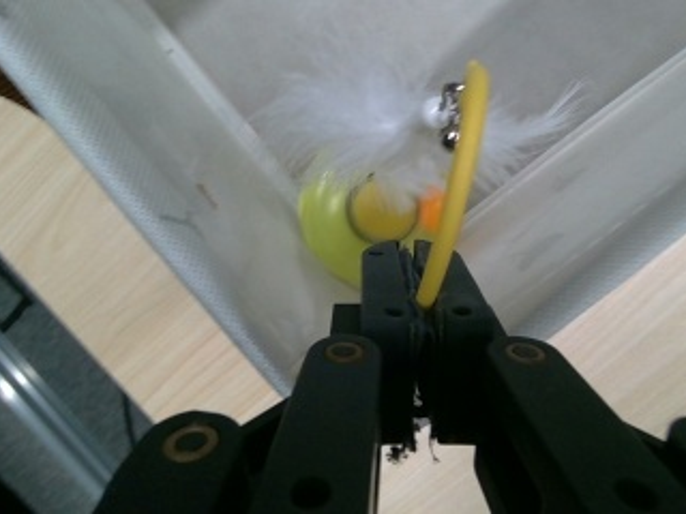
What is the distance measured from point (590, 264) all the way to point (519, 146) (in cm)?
19.4

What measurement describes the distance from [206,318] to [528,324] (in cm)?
26.8

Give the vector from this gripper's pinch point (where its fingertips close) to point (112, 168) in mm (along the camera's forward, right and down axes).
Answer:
(1, -70, -29)

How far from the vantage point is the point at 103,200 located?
32.2 cm

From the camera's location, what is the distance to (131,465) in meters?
0.05

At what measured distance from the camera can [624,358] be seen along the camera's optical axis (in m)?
0.29

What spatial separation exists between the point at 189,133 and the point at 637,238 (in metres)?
0.17

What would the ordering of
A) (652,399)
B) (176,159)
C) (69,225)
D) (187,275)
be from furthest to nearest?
(69,225) > (652,399) > (176,159) > (187,275)

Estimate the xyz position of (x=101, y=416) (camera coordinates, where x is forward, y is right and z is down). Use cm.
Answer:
(104.3, -52.8, 35.1)

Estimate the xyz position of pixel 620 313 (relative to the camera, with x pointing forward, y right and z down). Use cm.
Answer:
(28.9, 17.8, 3.7)

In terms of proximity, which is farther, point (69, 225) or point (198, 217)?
point (69, 225)

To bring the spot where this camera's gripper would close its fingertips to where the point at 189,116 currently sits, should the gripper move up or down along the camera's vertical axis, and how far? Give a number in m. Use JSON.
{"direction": "up", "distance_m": 0.074}

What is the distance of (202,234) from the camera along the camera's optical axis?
0.428 feet

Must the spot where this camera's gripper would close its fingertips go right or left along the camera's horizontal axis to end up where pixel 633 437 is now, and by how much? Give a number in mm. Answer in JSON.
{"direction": "right", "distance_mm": 19}

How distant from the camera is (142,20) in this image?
285 millimetres

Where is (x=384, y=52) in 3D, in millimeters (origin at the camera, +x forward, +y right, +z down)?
(283, 26, -125)

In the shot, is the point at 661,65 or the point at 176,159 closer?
the point at 176,159

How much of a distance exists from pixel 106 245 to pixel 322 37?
0.20 m

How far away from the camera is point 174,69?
0.28 meters

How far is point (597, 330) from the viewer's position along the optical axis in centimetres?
29.2

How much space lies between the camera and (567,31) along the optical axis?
0.27m

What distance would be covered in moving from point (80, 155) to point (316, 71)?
0.20 m

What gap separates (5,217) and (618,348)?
16.64 inches

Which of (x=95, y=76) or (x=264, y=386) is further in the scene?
(x=264, y=386)

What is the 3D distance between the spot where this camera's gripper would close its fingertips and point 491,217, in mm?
183

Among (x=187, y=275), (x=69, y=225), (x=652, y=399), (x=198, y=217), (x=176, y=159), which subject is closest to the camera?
(x=187, y=275)

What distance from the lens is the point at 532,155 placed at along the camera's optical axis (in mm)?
280
